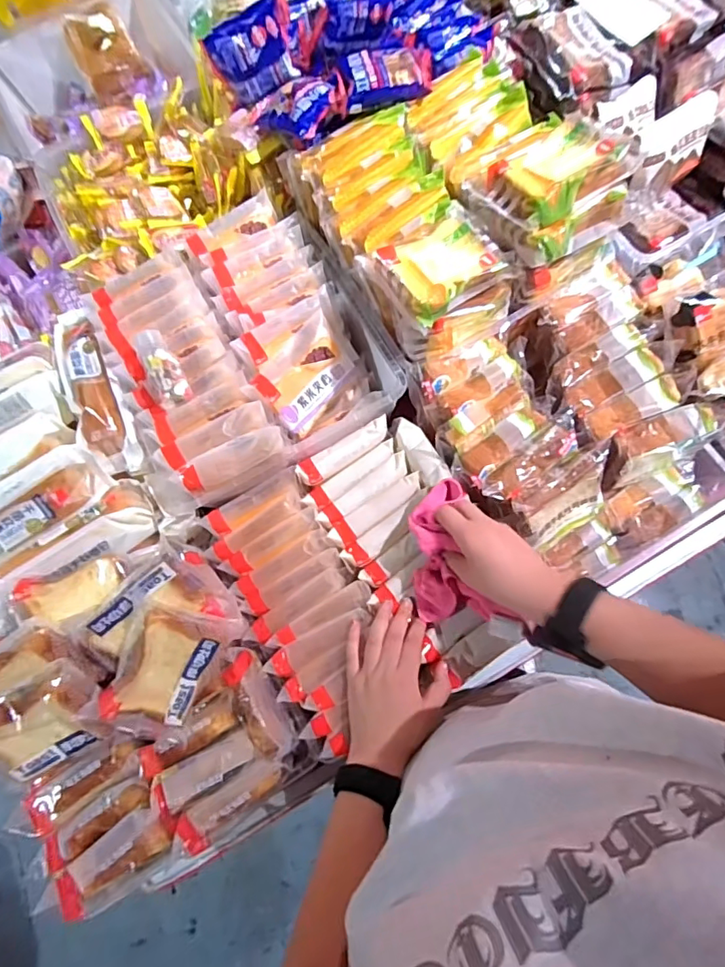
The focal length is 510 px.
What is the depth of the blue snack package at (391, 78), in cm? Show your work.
Edge pixels: (339, 75), (431, 75)
Physical size: about 10.9 cm
Size in the image = 431 - 339 = 92 px
Depth = focal length * physical size / size in the image = 510 * 10.9 / 92 = 60.4 cm
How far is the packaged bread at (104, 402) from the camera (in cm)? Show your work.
Edge pixels: (67, 311), (122, 473)
Physical size: about 21.3 cm
Size in the image = sqrt((122 - 67)^2 + (473 - 311)^2) = 171 px
Depth = focal length * physical size / size in the image = 510 * 21.3 / 171 = 63.5 cm
